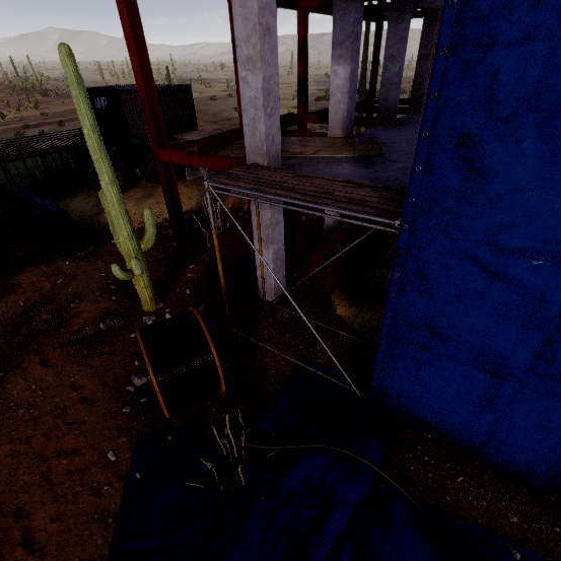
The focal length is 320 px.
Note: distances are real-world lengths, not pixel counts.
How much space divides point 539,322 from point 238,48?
7.11m

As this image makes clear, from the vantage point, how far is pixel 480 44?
3.25 m

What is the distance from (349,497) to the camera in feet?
16.0

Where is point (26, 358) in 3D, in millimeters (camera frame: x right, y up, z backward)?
(-6356, -1973, -8138)

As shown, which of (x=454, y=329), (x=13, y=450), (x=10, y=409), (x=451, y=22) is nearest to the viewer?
(x=451, y=22)

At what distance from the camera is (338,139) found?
988 cm

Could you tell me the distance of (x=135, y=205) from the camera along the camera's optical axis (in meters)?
16.2

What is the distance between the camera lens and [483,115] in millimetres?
3474

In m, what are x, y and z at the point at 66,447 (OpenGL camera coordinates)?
(-4.12, -3.23, -6.18)

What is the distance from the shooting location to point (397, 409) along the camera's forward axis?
6.28 metres

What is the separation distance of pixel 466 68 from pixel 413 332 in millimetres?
3540

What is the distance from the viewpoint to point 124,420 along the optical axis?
21.7 feet

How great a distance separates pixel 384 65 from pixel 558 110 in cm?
1120

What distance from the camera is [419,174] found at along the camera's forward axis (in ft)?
13.5

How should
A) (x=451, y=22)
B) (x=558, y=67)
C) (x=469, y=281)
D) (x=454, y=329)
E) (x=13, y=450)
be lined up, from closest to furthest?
(x=558, y=67)
(x=451, y=22)
(x=469, y=281)
(x=454, y=329)
(x=13, y=450)

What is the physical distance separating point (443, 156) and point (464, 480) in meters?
5.25

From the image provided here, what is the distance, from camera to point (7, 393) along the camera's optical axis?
23.7 ft

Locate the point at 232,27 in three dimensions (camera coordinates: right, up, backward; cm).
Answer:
(-155, 827, -1099)

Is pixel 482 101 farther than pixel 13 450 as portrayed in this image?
No

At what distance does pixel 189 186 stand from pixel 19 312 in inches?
432

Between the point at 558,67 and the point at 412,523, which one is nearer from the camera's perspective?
the point at 558,67

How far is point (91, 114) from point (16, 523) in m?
7.65

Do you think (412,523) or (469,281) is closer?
(469,281)
